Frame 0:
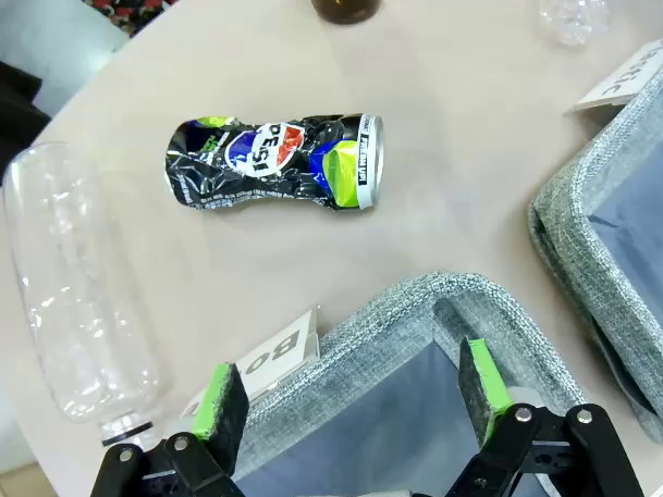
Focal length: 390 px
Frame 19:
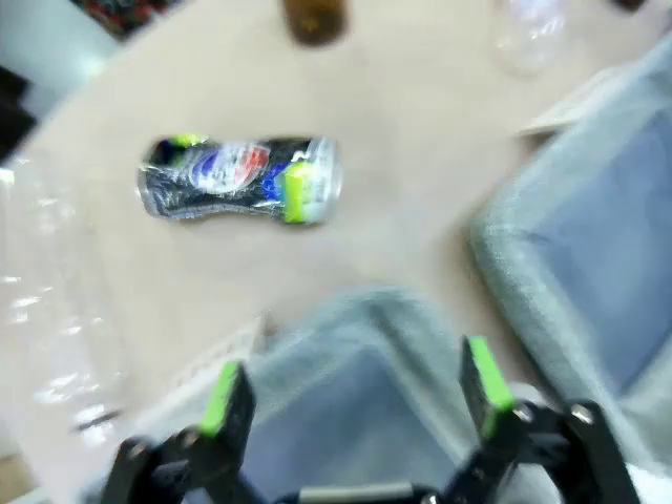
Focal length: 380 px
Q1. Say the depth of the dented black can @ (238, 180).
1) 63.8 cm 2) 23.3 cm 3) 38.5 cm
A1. 2)

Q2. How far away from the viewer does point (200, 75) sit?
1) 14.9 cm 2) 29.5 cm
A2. 2)

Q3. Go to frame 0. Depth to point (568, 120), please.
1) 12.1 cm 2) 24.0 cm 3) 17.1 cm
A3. 2)

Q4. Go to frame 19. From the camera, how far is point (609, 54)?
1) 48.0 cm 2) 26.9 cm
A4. 2)

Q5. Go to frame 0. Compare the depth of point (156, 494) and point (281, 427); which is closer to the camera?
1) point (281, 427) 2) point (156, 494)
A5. 2)

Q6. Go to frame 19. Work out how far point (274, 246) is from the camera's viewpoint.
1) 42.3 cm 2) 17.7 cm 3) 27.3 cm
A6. 3)

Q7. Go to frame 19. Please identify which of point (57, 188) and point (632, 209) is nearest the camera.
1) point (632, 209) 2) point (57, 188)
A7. 1)

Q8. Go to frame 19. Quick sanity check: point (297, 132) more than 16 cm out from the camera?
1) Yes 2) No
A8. 1)

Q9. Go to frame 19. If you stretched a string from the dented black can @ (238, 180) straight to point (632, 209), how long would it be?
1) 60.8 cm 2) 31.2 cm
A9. 2)

